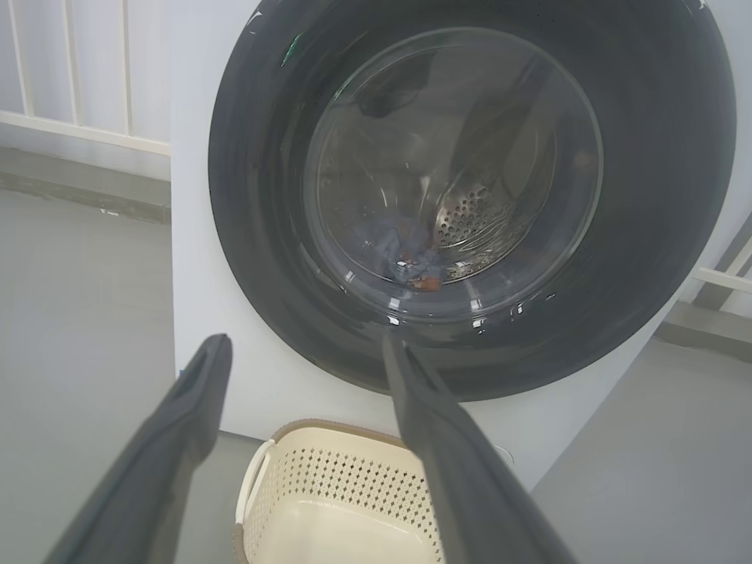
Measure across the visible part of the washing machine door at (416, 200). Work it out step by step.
Real span ~ 47.4 cm
Edges: (211, 200), (722, 200)
Span in the image = 722 - 211 = 511 px
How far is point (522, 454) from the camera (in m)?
0.564
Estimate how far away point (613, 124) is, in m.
0.326
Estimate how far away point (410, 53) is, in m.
0.344
